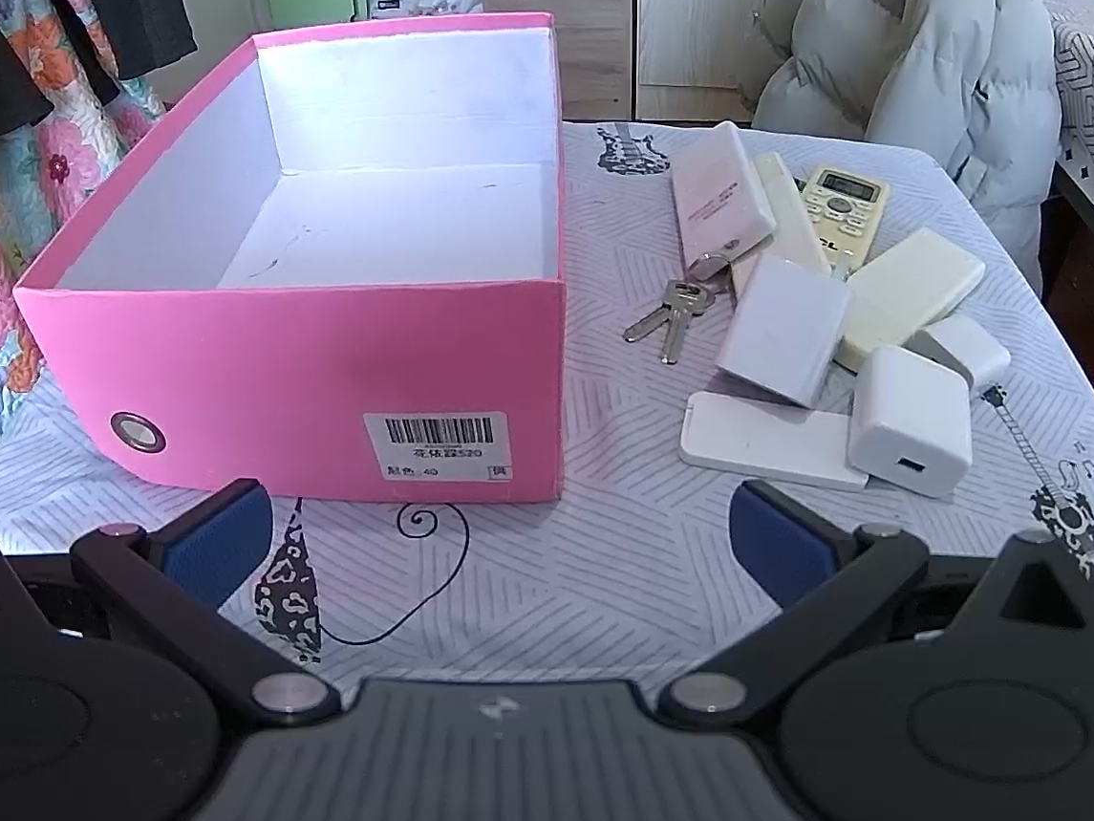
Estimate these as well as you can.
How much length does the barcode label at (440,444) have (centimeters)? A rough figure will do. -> In real life, the barcode label at (440,444) is about 5 centimeters long.
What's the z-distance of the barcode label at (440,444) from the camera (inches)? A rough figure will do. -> The barcode label at (440,444) lies at roughly 10 inches from the camera.
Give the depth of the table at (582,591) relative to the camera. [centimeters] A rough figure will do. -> The camera sees the table at (582,591) at a depth of 24 centimeters.
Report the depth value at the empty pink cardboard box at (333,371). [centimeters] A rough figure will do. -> The estimated depth of the empty pink cardboard box at (333,371) from the camera is 23 centimeters.
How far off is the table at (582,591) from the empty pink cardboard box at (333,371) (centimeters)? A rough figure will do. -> The distance from the empty pink cardboard box at (333,371) to the table at (582,591) is 12 centimeters.
